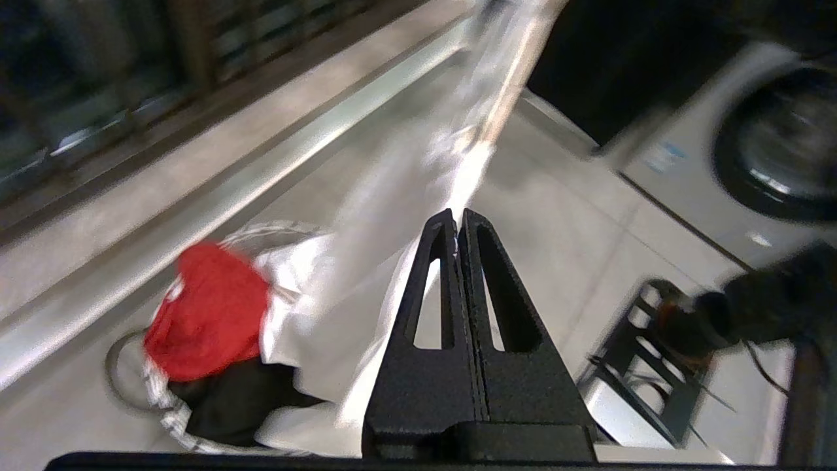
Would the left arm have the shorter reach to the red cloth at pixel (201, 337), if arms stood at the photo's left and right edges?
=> Yes
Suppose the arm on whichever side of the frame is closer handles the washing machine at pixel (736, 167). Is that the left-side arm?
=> No
